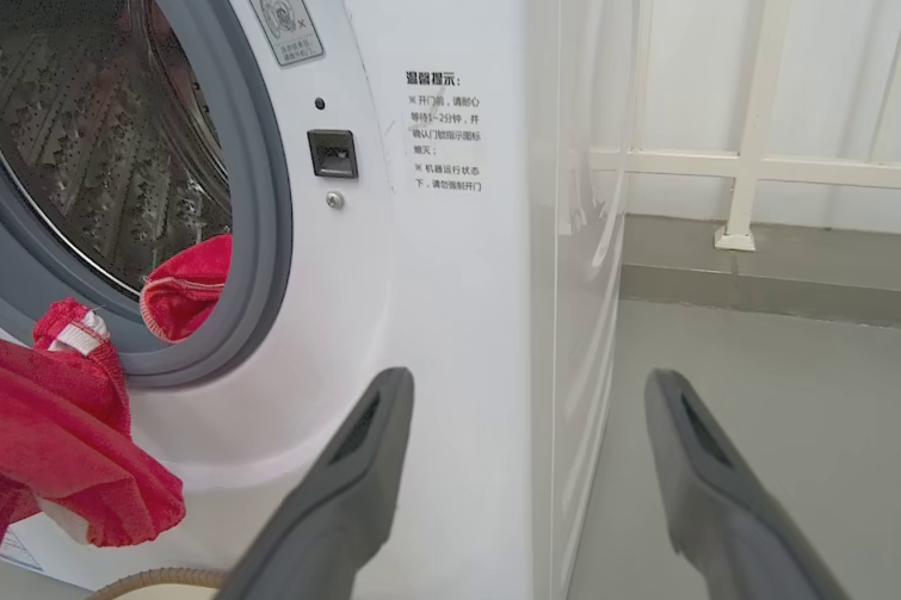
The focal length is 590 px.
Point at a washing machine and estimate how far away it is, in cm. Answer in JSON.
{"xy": [110, 60], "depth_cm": 61.6}
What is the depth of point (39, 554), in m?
0.553
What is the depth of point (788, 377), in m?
0.881
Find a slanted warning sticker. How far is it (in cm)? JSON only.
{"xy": [275, 0], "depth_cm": 23.8}
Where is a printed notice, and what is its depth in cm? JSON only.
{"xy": [444, 110], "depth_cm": 22.4}
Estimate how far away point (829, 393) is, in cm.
84.3
